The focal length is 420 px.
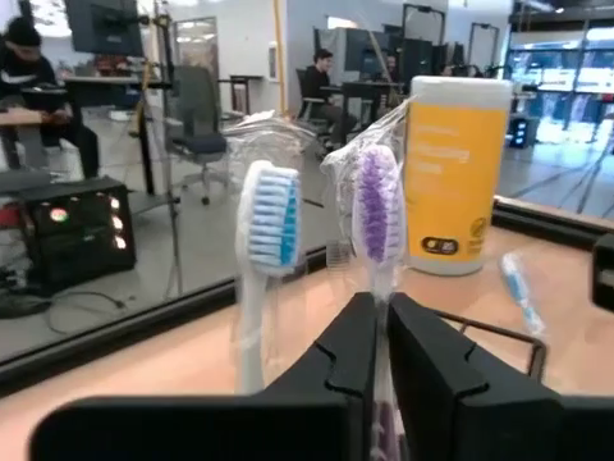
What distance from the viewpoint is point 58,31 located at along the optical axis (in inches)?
120.32

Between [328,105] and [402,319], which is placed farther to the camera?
[328,105]

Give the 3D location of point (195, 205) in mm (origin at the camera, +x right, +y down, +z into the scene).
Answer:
(-918, -206, 3515)

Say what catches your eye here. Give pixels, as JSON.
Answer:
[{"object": "wrapped purple-bristled toothbrush", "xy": [376, 204]}, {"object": "blue-bristled toothbrush", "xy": [271, 224]}]

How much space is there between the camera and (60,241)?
215.8 cm

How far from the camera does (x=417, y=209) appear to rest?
0.459 meters

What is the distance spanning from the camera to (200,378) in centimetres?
30.8

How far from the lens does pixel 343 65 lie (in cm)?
446.6

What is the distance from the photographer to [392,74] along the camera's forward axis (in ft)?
14.883

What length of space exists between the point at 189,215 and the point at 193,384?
3090 millimetres

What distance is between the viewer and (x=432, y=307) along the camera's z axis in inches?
15.67

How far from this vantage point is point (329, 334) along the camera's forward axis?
7.9 centimetres

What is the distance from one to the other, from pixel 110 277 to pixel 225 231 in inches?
33.94

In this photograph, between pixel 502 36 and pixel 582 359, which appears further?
pixel 502 36

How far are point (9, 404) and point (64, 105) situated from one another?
294.7 centimetres

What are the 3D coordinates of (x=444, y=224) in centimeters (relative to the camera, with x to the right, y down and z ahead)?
(15.1, -0.6, 44.5)

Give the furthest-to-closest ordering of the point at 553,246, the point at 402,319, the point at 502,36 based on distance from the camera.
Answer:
the point at 502,36 > the point at 553,246 > the point at 402,319

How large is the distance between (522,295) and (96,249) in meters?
2.301
